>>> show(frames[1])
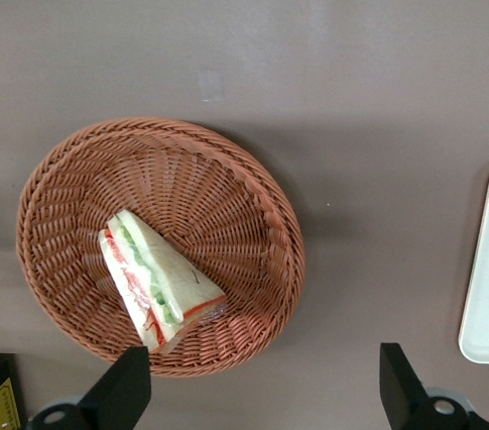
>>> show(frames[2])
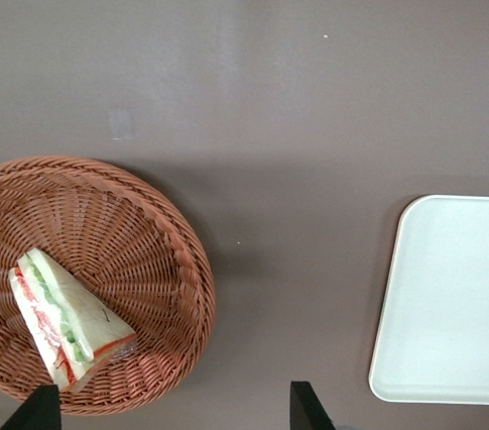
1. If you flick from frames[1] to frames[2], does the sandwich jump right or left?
Left
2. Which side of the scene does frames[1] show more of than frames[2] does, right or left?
Left
